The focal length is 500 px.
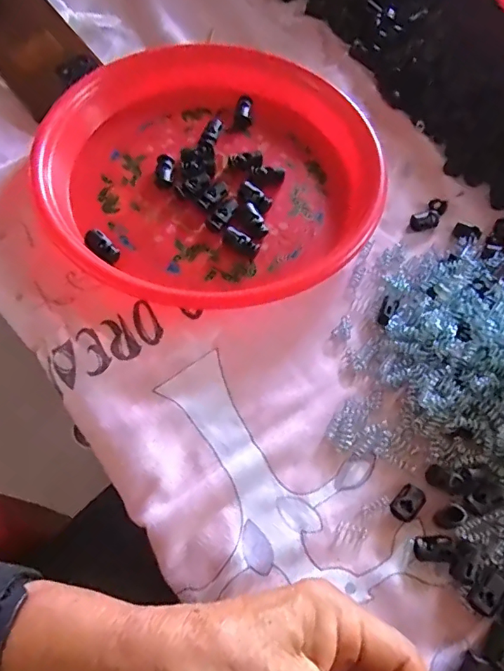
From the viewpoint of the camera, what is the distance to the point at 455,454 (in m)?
0.292

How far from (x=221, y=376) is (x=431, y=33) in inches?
14.41

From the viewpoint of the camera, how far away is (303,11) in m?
0.500

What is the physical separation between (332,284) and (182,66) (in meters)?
0.221

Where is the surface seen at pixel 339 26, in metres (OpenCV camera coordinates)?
(0.085, -0.300, 0.482)

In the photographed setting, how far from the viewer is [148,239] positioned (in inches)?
14.01

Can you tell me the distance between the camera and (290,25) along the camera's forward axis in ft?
1.603

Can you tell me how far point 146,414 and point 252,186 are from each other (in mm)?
190

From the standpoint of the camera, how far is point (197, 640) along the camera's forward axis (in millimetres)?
182

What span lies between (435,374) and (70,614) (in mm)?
232

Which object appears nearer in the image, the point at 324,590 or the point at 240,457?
the point at 324,590

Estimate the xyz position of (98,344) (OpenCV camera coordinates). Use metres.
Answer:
(-0.097, 0.005, 0.314)

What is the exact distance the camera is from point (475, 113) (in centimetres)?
41.2

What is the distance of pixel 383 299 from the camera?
1.122 ft

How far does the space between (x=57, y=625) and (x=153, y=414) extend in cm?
12.2

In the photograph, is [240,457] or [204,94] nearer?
[240,457]

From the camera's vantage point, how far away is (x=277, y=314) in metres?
0.335

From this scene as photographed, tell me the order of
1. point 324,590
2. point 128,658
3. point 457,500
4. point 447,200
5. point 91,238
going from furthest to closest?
point 447,200 > point 91,238 > point 457,500 > point 324,590 > point 128,658

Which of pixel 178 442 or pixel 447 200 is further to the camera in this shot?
pixel 447 200

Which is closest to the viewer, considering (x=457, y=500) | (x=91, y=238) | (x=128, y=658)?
(x=128, y=658)

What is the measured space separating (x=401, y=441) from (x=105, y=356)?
0.190 meters

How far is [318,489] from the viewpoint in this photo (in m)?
0.287

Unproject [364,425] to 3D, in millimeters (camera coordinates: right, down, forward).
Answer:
(68, 55, 302)
